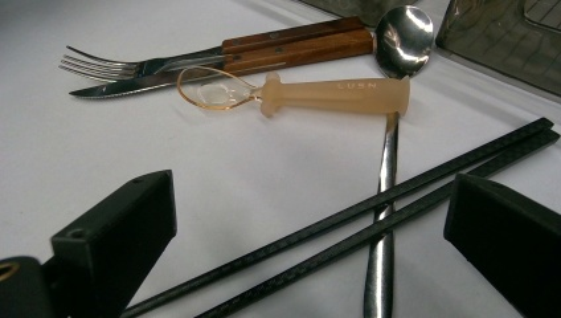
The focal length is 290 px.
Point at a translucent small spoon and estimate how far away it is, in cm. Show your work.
Position in the image: (218, 90)
Endpoints: (177, 88), (408, 100)
Apparent size = √((408 − 177)² + (100 − 88)²) = 231 px
Actual size ≈ 13.9 cm
Depth = focal length × actual size / apparent size = 290 × 13.9 / 231 = 17.5 cm
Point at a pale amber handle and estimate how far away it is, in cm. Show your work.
Position in the image: (368, 96)
Endpoints: (261, 94), (408, 94)
Apparent size = 408 − 261 = 147 px
Actual size ≈ 7.8 cm
Depth = focal length × actual size / apparent size = 290 × 7.8 / 147 = 15.4 cm
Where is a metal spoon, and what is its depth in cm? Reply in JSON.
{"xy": [404, 29], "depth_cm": 17.1}
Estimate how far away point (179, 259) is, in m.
0.12
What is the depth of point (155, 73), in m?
0.19
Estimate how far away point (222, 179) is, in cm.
14.3
